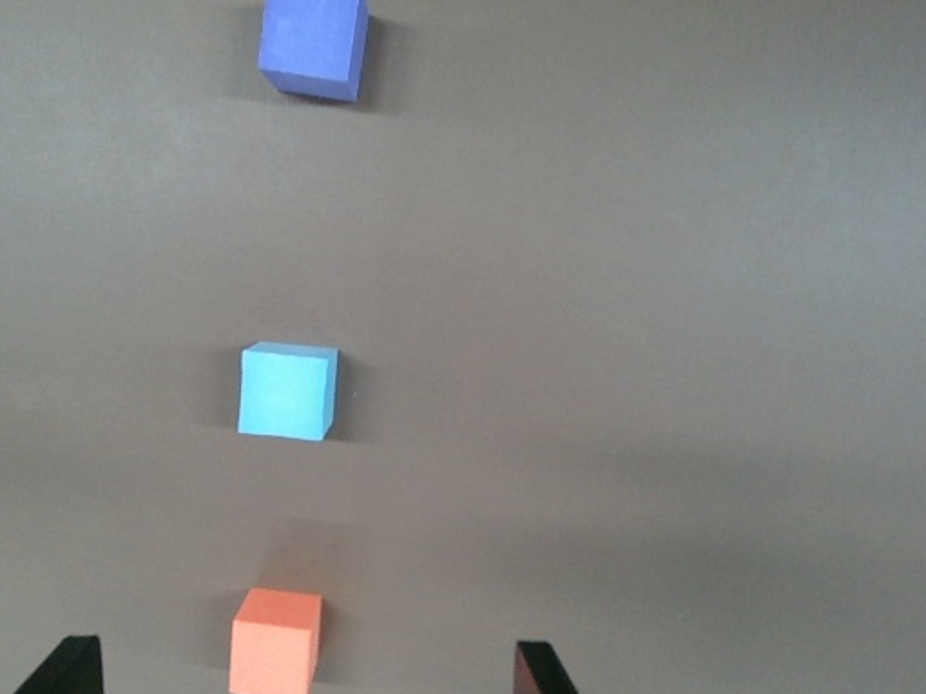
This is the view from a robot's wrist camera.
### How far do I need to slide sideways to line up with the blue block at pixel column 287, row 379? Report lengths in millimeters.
Roughly 38 mm to the left for the blue block at pixel column 287, row 379.

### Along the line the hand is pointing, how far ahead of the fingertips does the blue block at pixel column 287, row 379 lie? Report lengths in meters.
That'd be 0.335 m.

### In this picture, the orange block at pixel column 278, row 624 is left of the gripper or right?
Pretty sure it's left.

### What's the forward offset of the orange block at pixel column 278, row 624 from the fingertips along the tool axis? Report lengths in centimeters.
The orange block at pixel column 278, row 624 is 36.6 cm ahead.

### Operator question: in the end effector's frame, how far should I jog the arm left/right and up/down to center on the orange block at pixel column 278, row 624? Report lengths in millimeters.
The alignment correction needed for the orange block at pixel column 278, row 624 in the gripper's frame is 51 mm to the left and 157 mm down.

